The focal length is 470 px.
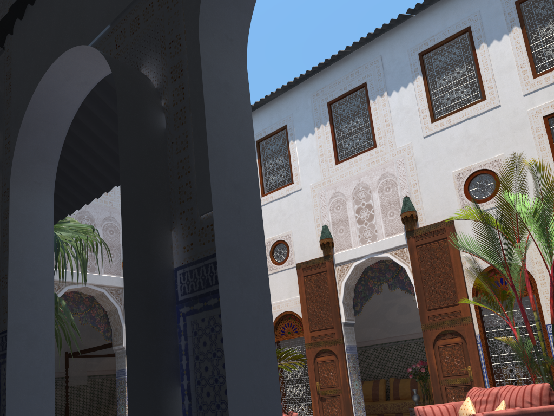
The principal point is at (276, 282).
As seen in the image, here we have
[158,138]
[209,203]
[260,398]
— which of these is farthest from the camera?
[158,138]

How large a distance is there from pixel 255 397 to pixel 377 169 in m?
5.67

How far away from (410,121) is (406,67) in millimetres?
736

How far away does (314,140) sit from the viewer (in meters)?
6.87

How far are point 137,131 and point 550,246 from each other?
12.5 ft

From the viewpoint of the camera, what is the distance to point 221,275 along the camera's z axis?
0.90 m

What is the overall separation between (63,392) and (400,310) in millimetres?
6056

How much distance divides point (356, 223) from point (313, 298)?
3.78 feet

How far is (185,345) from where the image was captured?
3.80 feet

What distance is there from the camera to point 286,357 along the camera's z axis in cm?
581

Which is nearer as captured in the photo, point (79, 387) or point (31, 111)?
point (31, 111)

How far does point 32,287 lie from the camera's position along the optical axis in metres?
1.58

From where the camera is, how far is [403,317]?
26.8 ft

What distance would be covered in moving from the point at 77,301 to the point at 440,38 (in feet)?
18.5

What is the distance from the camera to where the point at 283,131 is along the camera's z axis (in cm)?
743

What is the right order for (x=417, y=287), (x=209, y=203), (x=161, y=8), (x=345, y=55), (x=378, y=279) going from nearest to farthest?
(x=209, y=203) < (x=161, y=8) < (x=417, y=287) < (x=378, y=279) < (x=345, y=55)

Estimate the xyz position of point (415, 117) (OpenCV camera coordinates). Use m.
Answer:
(1.72, -2.05, 5.89)

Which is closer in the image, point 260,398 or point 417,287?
point 260,398

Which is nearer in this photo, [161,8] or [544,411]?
[161,8]

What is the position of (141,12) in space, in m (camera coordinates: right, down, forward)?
(-0.41, -0.82, 1.44)

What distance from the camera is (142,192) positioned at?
119 centimetres

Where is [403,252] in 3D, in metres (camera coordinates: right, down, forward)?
(1.55, -0.37, 5.80)

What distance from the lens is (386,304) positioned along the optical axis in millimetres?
8413
